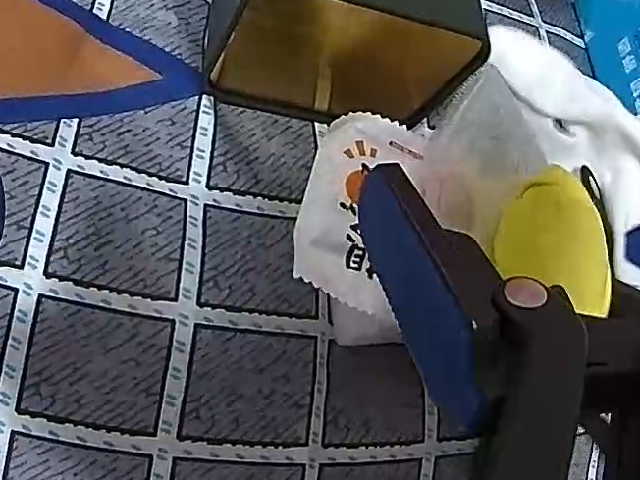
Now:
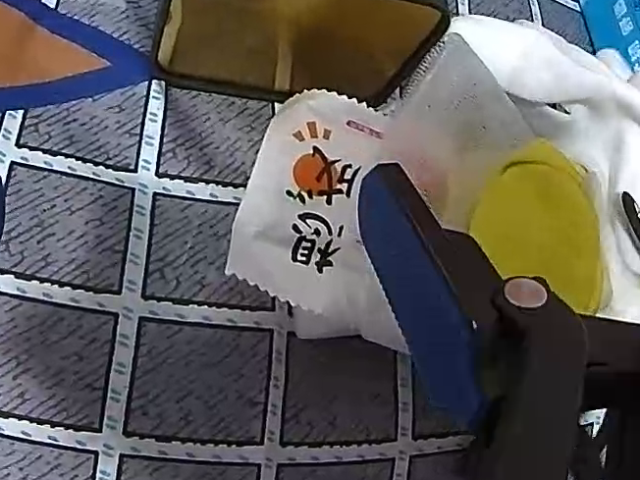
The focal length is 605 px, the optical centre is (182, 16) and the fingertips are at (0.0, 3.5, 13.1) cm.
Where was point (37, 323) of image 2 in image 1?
[96, 329]
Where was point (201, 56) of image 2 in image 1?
[249, 74]
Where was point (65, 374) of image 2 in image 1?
[122, 379]
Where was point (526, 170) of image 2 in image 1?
[541, 191]
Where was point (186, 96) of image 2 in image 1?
[234, 112]
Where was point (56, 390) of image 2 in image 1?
[112, 395]
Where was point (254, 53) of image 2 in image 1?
[298, 73]
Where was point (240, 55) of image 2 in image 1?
[284, 75]
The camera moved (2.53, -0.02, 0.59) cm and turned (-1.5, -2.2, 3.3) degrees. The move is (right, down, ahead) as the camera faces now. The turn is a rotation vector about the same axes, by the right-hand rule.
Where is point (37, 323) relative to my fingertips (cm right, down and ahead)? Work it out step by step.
In image 1: (96, 329)
Lens distortion: too large to triangulate
Estimated depth ~ 14.3 cm
Right of the camera ~ -3.8 cm
Down from the camera ~ 8.2 cm
Offset = (right, down, depth) - fingertips = (-3.8, 8.2, 14.3) - (0.0, 3.5, 13.1) = (-3.8, 4.7, 1.2) cm
Between the fingers? no
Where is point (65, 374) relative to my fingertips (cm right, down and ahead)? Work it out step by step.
In image 1: (122, 379)
Lens distortion: too large to triangulate
Estimated depth ~ 13.6 cm
Right of the camera ~ -3.1 cm
Down from the camera ~ 9.4 cm
Offset = (right, down, depth) - fingertips = (-3.1, 9.4, 13.6) - (0.0, 3.5, 13.1) = (-3.1, 5.9, 0.5) cm
Between the fingers? no
